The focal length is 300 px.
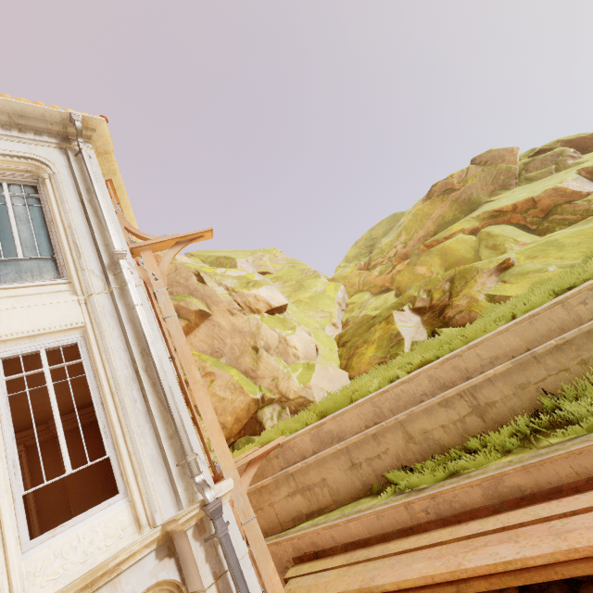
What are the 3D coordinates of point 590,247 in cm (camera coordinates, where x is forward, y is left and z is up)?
(811, -805, 133)

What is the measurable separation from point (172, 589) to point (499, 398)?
5827 millimetres

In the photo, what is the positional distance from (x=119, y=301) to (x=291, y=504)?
17.8 ft

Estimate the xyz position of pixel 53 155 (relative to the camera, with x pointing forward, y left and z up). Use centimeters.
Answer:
(643, 527, 306)

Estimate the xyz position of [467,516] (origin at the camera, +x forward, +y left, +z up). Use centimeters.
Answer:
(436, -251, -324)

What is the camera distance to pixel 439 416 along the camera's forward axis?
5.56 meters

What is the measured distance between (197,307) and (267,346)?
304cm

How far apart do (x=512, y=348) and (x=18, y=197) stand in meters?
9.94

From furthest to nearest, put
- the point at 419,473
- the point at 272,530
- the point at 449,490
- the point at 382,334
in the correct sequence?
the point at 382,334 → the point at 272,530 → the point at 419,473 → the point at 449,490

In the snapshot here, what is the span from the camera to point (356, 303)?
16391 millimetres

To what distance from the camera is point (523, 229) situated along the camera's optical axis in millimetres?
11812

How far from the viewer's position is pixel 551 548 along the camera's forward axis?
3.20 metres

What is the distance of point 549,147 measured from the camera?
1536cm

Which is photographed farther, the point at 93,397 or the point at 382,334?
the point at 382,334

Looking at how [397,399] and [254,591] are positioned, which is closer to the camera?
[254,591]

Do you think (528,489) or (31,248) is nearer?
(528,489)

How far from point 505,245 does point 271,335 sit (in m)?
9.29

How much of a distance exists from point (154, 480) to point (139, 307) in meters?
2.77

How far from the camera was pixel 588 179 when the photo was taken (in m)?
11.6

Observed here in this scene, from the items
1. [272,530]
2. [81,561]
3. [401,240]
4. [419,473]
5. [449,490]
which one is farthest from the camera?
[401,240]

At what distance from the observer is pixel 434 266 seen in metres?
13.2

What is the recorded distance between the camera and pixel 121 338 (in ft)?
17.0

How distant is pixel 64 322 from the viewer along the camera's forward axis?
16.3ft
